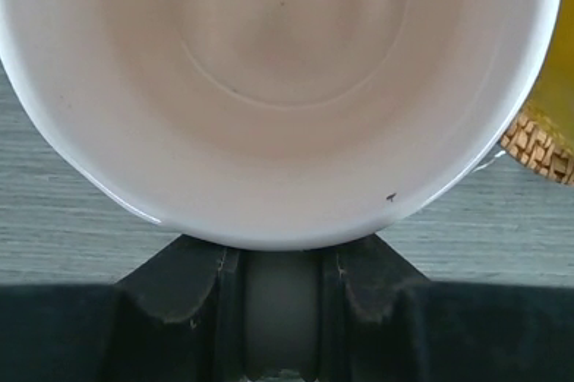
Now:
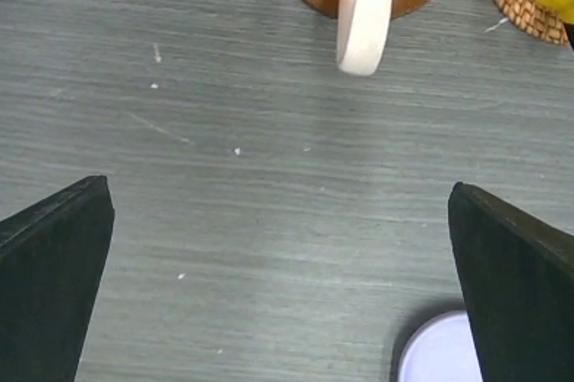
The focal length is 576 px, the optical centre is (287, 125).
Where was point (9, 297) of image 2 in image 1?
on the gripper
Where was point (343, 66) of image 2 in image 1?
out of view
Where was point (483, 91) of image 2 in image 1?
[468, 260]
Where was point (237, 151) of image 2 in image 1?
hidden
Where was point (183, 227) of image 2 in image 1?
out of view
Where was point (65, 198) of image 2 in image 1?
on the gripper
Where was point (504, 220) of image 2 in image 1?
on the gripper
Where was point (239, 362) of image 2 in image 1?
out of view
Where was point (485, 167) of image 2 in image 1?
hidden
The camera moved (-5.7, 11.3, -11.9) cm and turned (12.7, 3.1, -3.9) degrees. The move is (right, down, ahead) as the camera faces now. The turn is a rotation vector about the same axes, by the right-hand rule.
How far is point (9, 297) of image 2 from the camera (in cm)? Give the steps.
Same point in image 1: it moves with the camera, so can't triangulate
Estimated depth ≈ 9.4 cm
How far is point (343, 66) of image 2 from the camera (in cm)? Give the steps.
Same point in image 1: out of view, so can't triangulate
Estimated depth ≈ 23.2 cm
